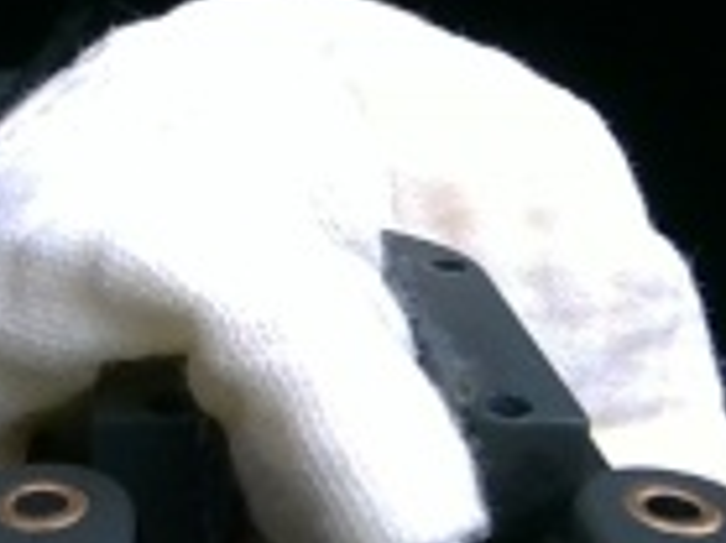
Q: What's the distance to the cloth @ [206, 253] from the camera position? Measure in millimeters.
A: 85
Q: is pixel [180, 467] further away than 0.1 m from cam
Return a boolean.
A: false
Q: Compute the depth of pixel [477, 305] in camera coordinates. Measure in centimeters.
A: 9.9
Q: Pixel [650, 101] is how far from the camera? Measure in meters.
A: 1.350
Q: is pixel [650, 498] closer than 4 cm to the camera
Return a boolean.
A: false
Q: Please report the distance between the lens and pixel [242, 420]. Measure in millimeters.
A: 82
